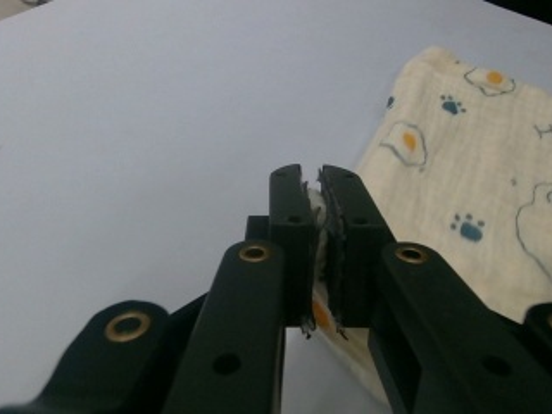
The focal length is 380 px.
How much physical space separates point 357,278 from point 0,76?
0.917ft

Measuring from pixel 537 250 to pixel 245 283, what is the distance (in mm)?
173

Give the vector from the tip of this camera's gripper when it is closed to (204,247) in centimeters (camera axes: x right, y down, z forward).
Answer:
(-4.7, 1.7, 6.8)

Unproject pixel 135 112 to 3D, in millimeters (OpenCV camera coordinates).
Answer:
(-86, -58, 232)

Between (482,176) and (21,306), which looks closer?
(21,306)

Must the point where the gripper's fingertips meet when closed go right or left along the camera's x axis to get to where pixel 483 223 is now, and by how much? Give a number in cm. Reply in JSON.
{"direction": "right", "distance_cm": 9.3}

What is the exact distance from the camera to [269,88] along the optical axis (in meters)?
0.247

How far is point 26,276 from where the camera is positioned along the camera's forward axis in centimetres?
16.9

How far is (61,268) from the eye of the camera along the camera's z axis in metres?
0.172

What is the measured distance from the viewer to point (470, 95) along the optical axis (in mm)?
244

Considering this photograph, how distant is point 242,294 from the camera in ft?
0.212

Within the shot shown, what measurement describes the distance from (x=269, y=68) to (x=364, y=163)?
0.103 m

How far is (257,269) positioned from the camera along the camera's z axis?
0.072 m

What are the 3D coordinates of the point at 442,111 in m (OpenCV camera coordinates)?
(0.106, -0.061, 0.235)

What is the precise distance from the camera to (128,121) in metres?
0.227

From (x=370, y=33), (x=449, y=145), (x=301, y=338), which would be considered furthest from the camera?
(x=370, y=33)

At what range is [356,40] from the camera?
28.0 cm

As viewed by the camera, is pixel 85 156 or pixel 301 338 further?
pixel 85 156

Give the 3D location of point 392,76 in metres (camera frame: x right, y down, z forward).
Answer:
(0.080, -0.090, 0.255)

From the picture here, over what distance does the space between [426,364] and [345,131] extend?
184mm

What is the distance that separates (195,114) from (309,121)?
70mm

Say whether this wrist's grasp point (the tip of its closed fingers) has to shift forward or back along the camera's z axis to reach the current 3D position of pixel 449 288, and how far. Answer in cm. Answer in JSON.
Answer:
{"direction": "back", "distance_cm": 4.7}

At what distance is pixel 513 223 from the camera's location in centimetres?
18.7

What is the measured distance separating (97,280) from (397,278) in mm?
145

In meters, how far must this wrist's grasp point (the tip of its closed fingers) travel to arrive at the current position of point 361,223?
0.028

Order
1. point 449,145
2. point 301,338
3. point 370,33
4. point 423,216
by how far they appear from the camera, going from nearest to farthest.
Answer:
point 301,338, point 423,216, point 449,145, point 370,33
